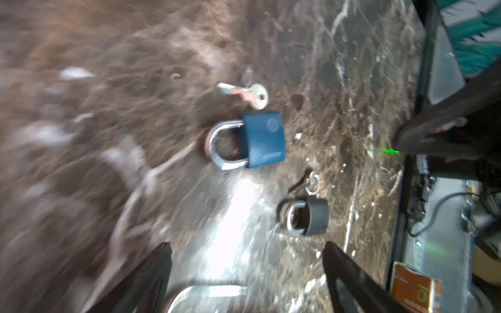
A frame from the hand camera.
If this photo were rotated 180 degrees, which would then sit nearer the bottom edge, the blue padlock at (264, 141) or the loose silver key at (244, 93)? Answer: The loose silver key
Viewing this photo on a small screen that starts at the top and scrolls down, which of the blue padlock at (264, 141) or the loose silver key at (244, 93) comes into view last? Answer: The blue padlock
